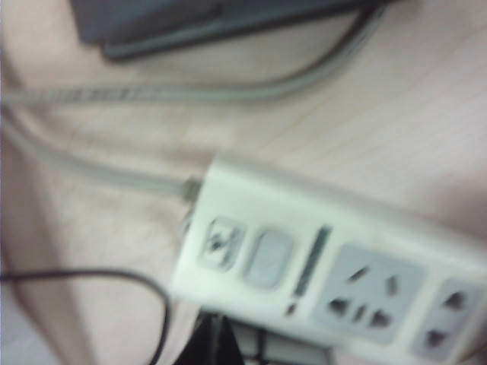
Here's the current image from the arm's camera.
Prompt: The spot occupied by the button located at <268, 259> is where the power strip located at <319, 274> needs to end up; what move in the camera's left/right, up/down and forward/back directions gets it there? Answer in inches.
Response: 0.8 in left; 0.2 in up; 0.0 in back.

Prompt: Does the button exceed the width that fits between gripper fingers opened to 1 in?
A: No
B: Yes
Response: A

